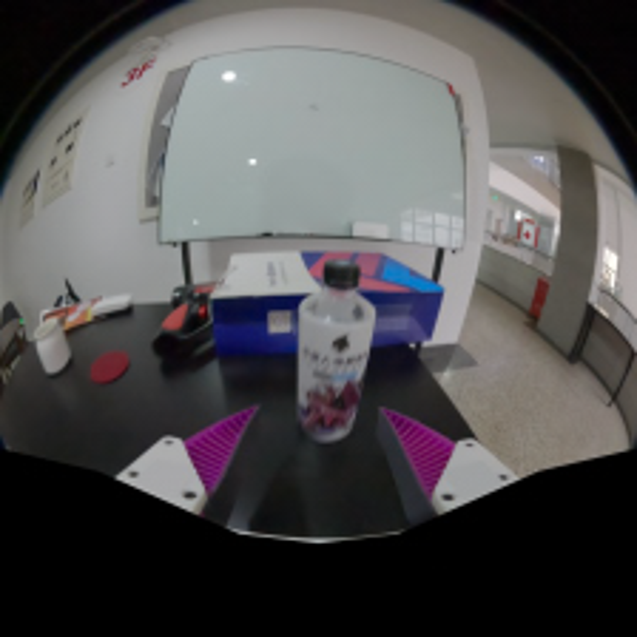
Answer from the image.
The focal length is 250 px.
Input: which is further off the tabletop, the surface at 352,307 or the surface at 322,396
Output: surface at 352,307
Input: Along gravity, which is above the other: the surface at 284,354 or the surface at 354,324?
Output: surface at 354,324
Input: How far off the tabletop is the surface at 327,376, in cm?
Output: 9.9
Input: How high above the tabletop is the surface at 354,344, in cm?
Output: 13.2
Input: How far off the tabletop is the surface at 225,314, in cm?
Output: 6.9
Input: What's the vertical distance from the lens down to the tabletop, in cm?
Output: 24.1
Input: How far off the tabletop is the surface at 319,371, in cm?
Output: 10.2
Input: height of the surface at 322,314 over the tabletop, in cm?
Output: 15.2
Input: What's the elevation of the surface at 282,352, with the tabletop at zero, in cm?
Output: 0.0
